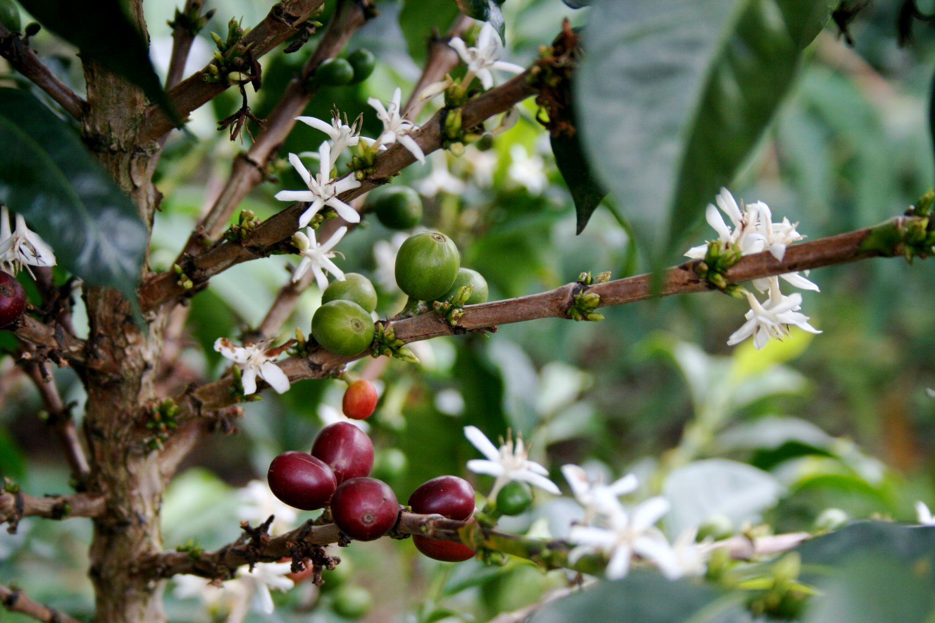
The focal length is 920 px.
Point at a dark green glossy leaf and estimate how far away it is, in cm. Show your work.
Position in the image: (578, 177)
Endpoints: (563, 134), (590, 218)
Apparent size = √((590 - 563)² + (218 - 134)²) = 88 px
Actual size ≈ 2.1 cm
Depth = focal length × actual size / apparent size = 920 × 2.1 / 88 = 22.0 cm
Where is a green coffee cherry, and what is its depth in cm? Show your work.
Position in the image: (426, 265)
Endpoints: (411, 297), (441, 233)
Apparent size = √((441 - 411)² + (297 - 233)²) = 71 px
Actual size ≈ 1.8 cm
Depth = focal length × actual size / apparent size = 920 × 1.8 / 71 = 23.3 cm
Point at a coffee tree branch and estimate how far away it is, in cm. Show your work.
Position in the image: (607, 295)
Endpoints: (180, 396), (909, 222)
Apparent size = √((909 - 180)² + (396 - 222)²) = 749 px
Actual size ≈ 17.0 cm
Depth = focal length × actual size / apparent size = 920 × 17.0 / 749 = 20.9 cm
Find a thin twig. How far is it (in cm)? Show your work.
Position in the image: (432, 529)
Endpoints: (137, 567), (806, 539)
Apparent size = √((806 - 137)² + (567 - 539)²) = 670 px
Actual size ≈ 15.6 cm
Depth = focal length × actual size / apparent size = 920 × 15.6 / 670 = 21.4 cm
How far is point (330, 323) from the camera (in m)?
0.215
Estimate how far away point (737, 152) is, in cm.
16.5
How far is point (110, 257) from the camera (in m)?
0.190
